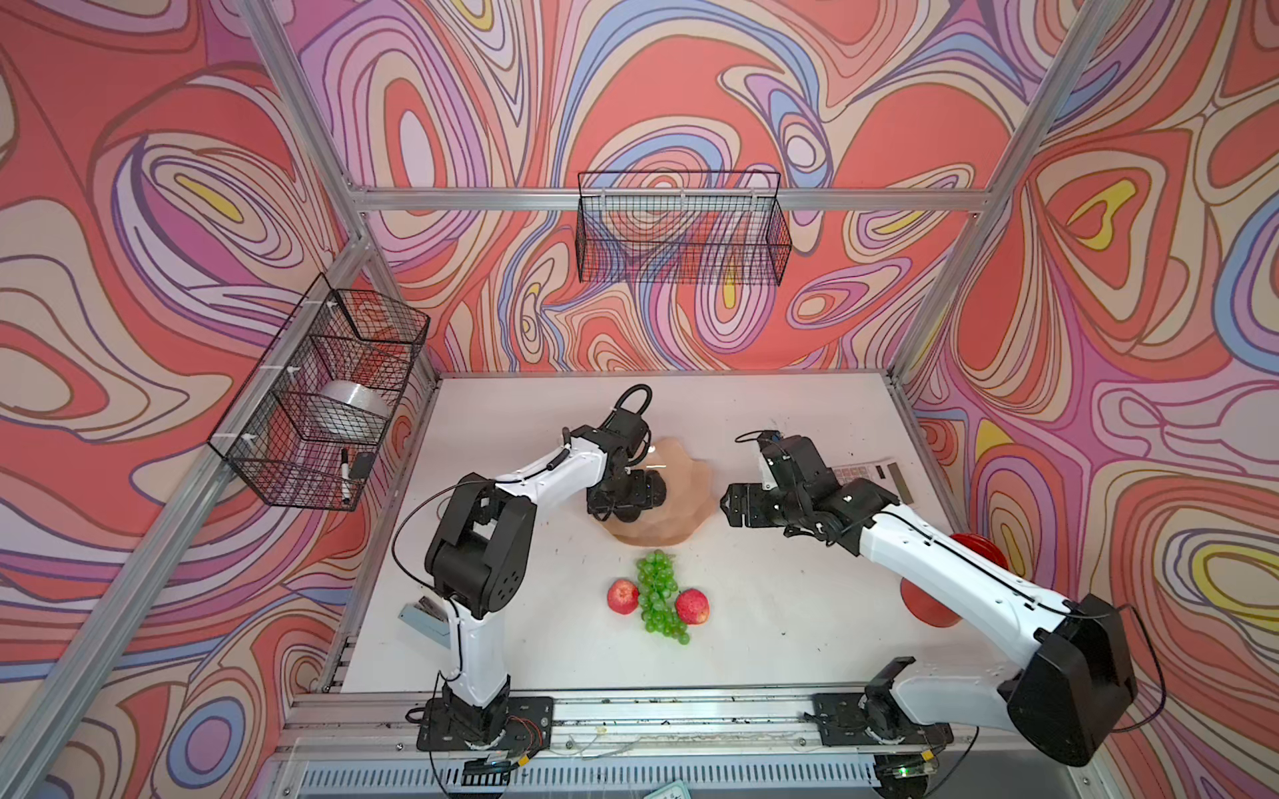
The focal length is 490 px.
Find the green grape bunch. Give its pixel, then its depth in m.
(657, 580), 0.845 m
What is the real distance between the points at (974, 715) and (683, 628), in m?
0.423
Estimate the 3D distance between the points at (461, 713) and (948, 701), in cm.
60.0
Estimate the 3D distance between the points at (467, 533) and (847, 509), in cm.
43.4
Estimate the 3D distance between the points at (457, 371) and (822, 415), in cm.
92.3
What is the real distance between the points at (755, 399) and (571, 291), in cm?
50.9
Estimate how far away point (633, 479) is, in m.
0.872
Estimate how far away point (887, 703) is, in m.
0.658
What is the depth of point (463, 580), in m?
0.508
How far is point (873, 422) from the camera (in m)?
1.147
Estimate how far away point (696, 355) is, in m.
1.252
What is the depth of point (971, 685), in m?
0.529
